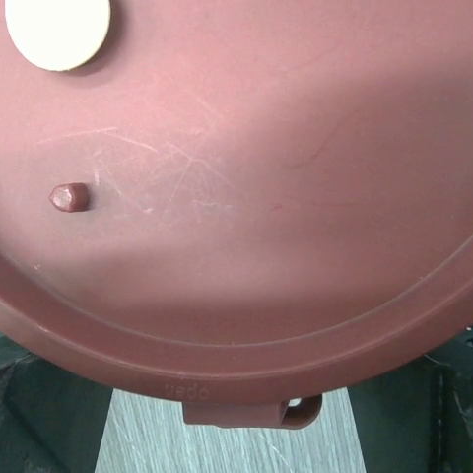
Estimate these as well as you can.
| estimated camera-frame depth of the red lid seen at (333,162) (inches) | 3 |
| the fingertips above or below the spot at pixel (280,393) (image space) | above |
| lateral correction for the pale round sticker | left |
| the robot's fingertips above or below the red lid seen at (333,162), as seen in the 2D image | below |
